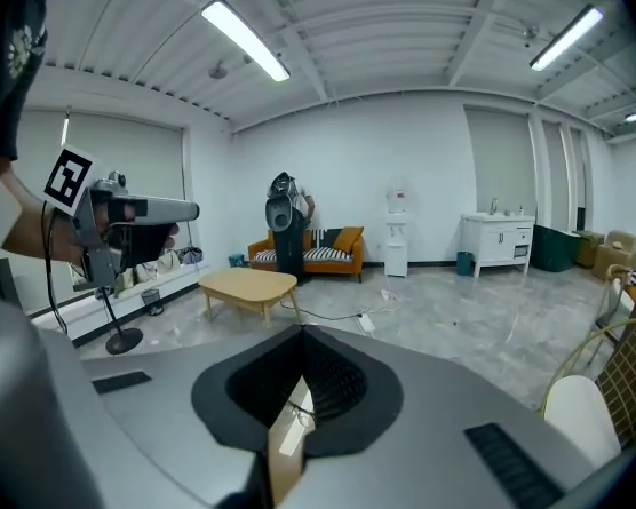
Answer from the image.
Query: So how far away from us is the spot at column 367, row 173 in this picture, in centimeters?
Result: 241.6 cm
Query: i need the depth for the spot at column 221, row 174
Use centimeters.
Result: 266.3 cm
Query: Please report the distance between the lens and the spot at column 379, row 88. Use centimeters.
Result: 182.8 cm
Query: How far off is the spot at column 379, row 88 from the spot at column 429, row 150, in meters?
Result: 1.159 m
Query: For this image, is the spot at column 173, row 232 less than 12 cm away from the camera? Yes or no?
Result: No
